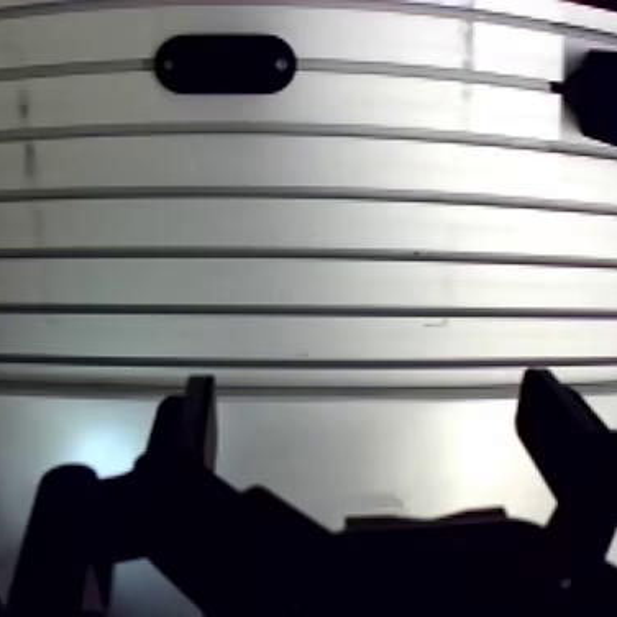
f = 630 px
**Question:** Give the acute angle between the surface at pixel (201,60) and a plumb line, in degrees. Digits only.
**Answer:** 88

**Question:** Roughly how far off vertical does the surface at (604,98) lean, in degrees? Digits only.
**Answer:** 5

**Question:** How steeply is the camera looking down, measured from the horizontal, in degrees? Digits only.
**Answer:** 67

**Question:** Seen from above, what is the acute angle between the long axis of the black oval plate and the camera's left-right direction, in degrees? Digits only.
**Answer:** 3

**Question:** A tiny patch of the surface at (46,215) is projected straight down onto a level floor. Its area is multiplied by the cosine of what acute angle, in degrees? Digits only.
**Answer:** 0

